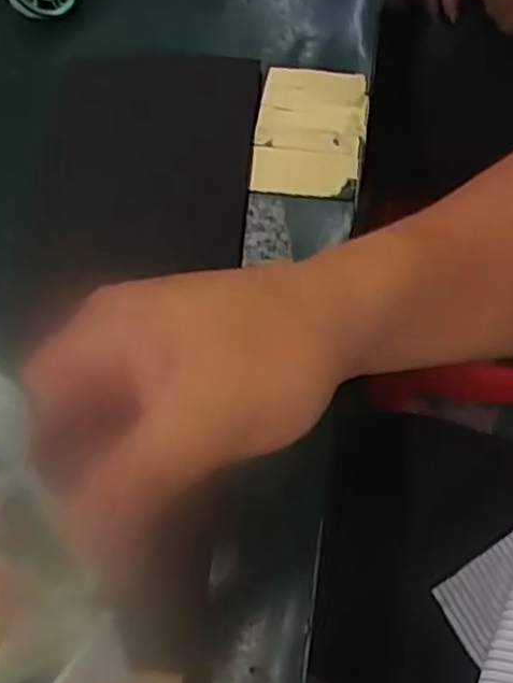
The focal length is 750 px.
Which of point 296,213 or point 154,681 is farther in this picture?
point 296,213

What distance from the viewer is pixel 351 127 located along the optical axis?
411 millimetres

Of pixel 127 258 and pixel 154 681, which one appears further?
pixel 127 258

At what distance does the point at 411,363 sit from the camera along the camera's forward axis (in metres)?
0.31

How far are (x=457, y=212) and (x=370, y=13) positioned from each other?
0.694 feet

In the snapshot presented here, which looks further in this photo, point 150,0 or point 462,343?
point 150,0

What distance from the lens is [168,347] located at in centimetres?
22.0

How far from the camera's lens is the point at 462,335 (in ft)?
1.03

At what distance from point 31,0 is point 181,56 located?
0.10 m

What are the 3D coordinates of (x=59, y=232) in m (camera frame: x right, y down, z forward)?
(-0.119, -0.066, 0.471)

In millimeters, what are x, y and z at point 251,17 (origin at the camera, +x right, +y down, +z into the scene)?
(-3, -200, 470)

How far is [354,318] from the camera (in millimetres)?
246

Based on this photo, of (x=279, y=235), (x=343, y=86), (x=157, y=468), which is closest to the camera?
(x=157, y=468)

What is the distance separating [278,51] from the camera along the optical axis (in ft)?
1.53

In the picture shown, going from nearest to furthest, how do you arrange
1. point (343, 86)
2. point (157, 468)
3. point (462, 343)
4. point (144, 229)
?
point (157, 468), point (462, 343), point (343, 86), point (144, 229)

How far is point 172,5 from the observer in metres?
0.48

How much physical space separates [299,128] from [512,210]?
0.484 ft

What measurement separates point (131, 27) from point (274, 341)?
32.6 cm

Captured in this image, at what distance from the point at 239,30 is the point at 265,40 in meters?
0.02

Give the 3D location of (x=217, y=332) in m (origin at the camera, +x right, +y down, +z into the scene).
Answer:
(-0.011, -0.002, 0.224)

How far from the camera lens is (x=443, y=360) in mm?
318

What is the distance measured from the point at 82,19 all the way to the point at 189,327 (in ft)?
1.07

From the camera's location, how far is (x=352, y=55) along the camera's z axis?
439 millimetres
